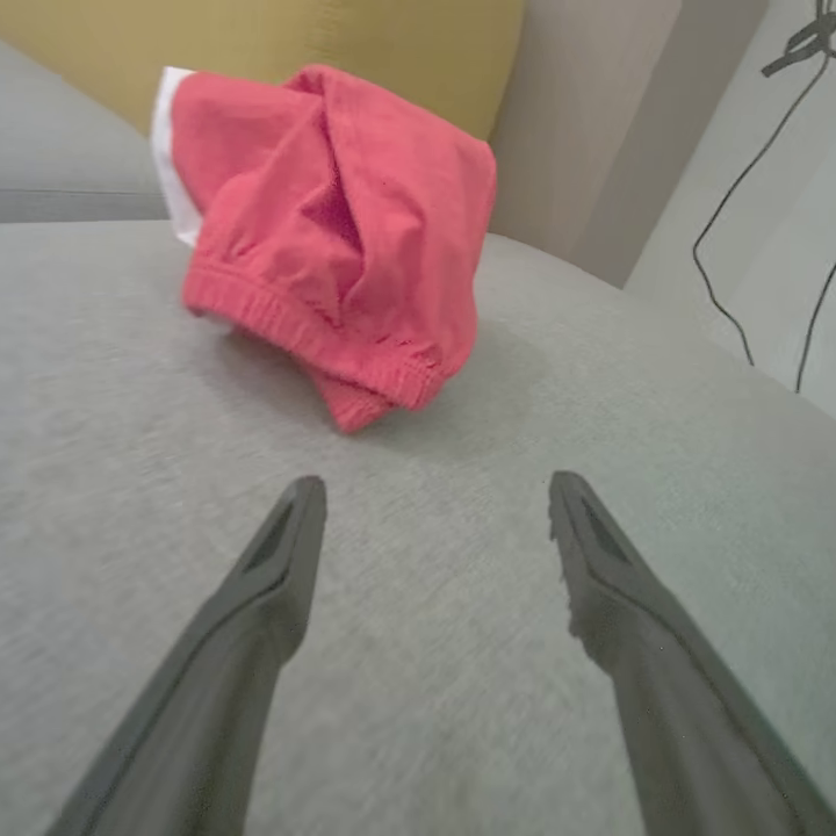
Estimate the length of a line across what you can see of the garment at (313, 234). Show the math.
True span: about 10.7 cm
Endpoints: (297, 359), (336, 70)
Apparent span = sqrt((336 - 297)^2 + (359 - 70)^2) = 292 px
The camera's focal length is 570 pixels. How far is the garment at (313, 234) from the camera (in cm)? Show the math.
Distance = focal length * true span / apparent span = 570 * 10.7 / 292 = 20.9 cm
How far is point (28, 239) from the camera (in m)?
0.311
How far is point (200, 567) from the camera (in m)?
0.166
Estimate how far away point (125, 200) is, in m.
0.526
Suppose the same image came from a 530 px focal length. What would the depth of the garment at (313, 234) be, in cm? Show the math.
Distance = focal length * true span / apparent span = 530 * 10.7 / 292 = 19.4 cm
